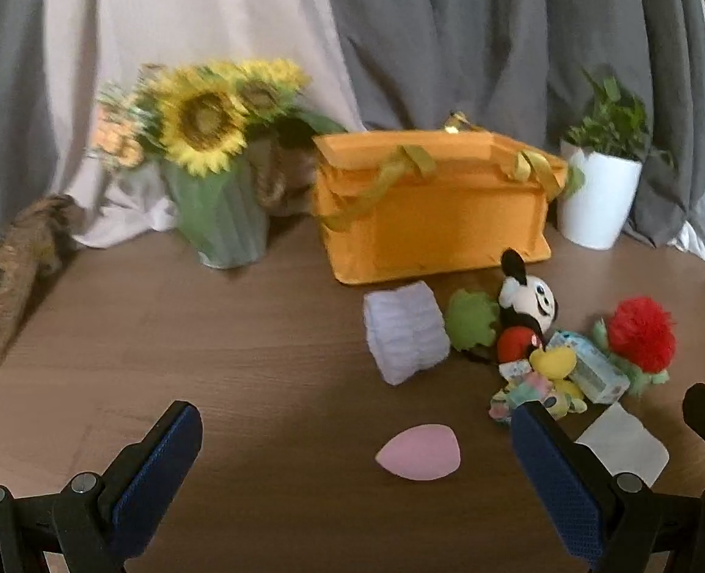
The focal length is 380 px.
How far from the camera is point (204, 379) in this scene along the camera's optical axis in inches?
12.21

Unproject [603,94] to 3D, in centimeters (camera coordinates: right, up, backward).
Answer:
(38.4, 29.8, -42.6)

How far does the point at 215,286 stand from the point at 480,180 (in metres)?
0.332

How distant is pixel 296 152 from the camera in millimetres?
562

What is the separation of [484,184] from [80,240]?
661 millimetres

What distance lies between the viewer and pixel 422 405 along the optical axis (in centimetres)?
28.0

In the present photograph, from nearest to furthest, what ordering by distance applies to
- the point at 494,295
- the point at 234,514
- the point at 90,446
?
the point at 234,514, the point at 90,446, the point at 494,295

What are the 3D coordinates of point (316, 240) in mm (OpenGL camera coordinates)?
(-52, 66, -534)

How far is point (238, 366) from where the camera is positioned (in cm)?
32.4

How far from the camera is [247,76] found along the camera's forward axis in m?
0.345

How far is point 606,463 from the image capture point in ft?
0.679

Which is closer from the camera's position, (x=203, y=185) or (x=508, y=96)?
(x=203, y=185)

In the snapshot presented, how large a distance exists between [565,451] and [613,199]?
1.716 feet

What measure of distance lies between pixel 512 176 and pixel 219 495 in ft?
1.328

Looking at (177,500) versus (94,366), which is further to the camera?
(94,366)

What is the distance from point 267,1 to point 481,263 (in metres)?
0.469

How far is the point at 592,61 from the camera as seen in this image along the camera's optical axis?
44.1 centimetres

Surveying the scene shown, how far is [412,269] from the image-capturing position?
1.392ft

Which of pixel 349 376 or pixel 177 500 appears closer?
pixel 177 500

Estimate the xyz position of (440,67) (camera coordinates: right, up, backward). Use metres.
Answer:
(0.132, 0.333, -0.489)

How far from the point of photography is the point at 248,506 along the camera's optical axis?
0.210 meters

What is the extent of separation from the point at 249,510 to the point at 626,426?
0.961 feet

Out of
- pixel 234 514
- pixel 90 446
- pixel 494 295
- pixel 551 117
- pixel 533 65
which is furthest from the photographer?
pixel 551 117
